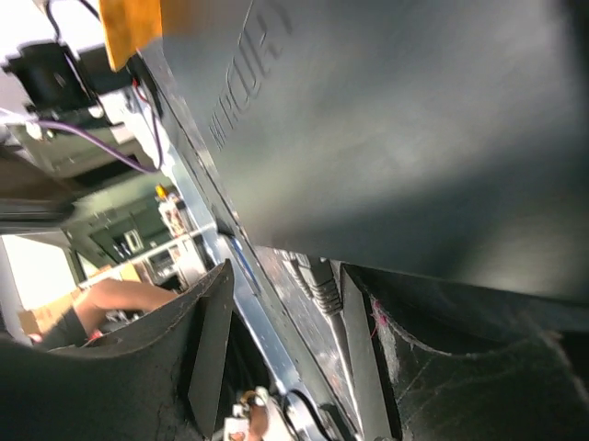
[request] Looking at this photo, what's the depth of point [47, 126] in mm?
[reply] The depth at point [47, 126] is 460 mm.
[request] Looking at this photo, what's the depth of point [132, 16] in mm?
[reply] The depth at point [132, 16] is 127 mm.
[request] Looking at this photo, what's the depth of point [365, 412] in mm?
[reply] The depth at point [365, 412] is 106 mm.
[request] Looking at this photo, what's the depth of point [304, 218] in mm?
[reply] The depth at point [304, 218] is 105 mm.
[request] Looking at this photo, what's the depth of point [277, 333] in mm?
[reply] The depth at point [277, 333] is 417 mm.
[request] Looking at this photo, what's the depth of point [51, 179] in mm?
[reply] The depth at point [51, 179] is 115 mm.
